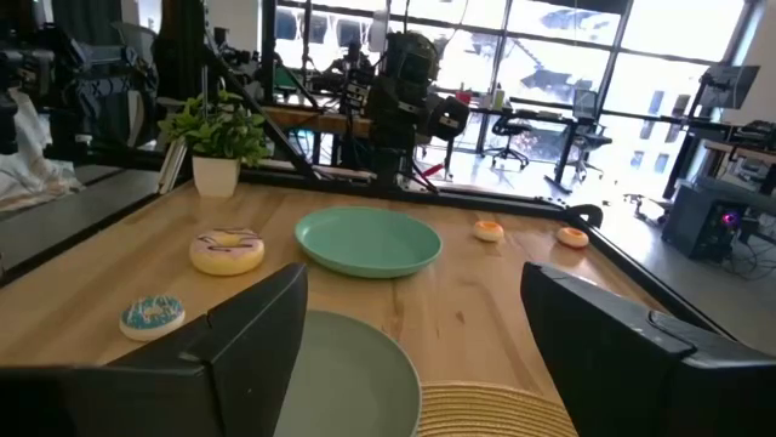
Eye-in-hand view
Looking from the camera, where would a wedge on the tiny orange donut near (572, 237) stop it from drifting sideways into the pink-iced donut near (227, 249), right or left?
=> left
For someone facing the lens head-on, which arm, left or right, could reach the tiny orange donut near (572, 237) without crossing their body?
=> left
